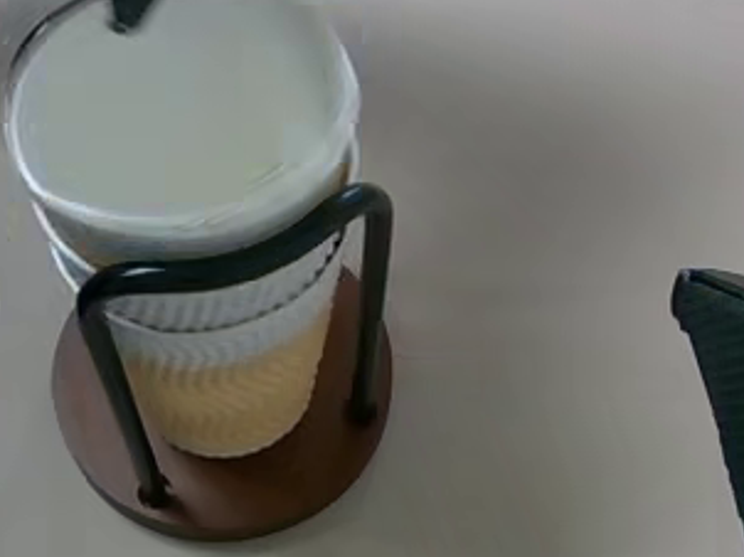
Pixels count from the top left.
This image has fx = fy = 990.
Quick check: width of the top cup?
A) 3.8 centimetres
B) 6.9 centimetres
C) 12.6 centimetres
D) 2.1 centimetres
B
